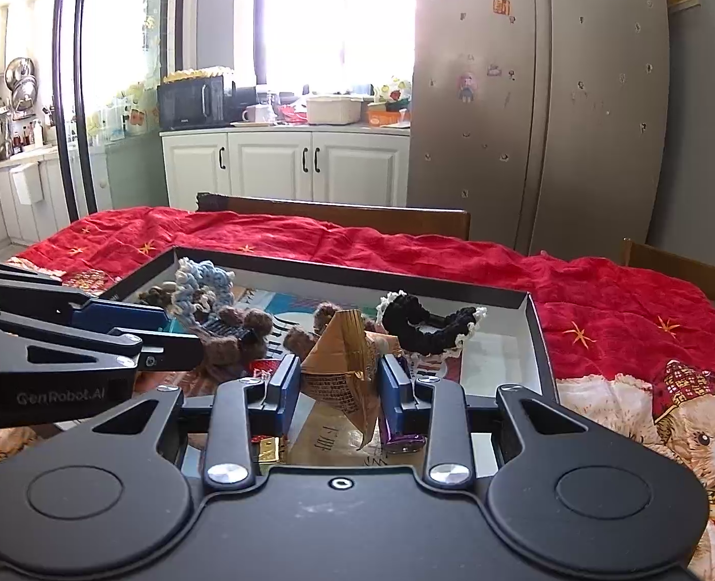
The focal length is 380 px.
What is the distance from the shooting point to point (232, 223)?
18.93 inches

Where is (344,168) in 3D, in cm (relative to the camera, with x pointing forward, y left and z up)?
(160.0, 5.5, 53.2)

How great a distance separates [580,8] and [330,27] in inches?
54.52

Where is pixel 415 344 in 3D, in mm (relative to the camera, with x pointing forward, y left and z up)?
(235, -37, -34)

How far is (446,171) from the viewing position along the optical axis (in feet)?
3.813

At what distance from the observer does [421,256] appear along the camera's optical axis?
1.304 ft

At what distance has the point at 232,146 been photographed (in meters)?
1.668

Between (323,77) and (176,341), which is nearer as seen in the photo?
(176,341)

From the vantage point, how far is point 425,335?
23.5 centimetres

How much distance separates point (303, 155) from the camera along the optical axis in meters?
1.615

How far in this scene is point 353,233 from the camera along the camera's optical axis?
1.448ft

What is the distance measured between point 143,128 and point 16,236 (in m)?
1.914

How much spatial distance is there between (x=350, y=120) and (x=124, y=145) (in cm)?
126.1

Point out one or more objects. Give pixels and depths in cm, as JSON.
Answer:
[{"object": "black scrunchie", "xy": [427, 328], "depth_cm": 25.1}, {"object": "crumpled brown snack packet", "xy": [343, 363], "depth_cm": 13.4}]

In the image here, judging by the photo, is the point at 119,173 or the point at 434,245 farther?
the point at 119,173

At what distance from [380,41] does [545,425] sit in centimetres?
209.4

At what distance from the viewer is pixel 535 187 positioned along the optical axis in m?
1.102

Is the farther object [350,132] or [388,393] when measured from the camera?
[350,132]
